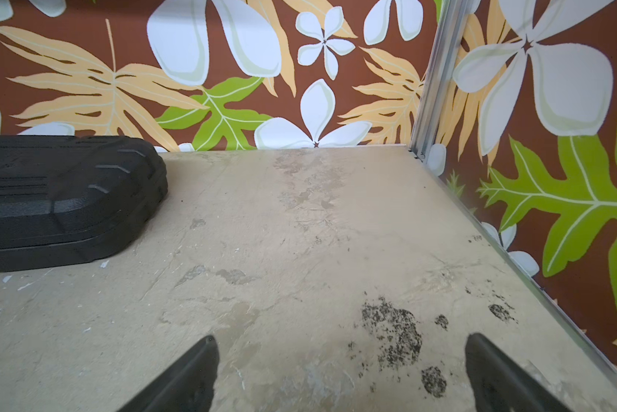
Need to align with the black case at (76, 192): what's my horizontal and vertical correction, in inches?
left by 9.1, up by 0.1
